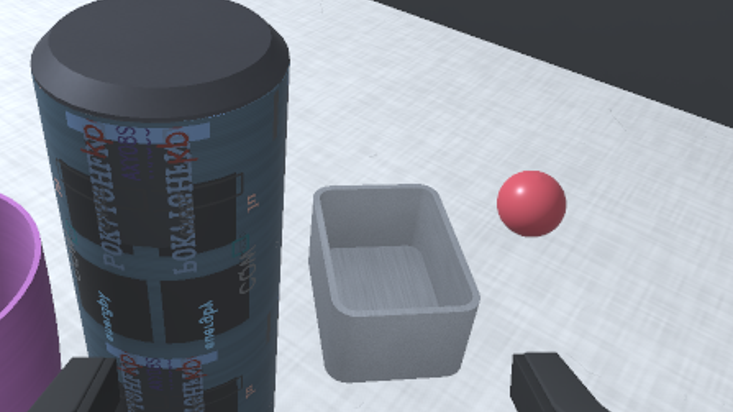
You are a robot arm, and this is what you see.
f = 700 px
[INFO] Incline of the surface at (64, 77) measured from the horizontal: 44 degrees
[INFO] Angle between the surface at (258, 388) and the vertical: 0 degrees
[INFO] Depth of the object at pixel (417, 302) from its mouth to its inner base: 3 cm
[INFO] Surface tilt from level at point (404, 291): 0 degrees
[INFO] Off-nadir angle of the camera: 51 degrees
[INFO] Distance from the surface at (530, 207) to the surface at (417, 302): 6 cm
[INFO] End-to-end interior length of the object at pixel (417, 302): 6 cm
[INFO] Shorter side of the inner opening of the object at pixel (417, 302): 4 cm
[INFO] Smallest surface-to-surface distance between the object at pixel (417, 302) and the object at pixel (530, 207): 4 cm
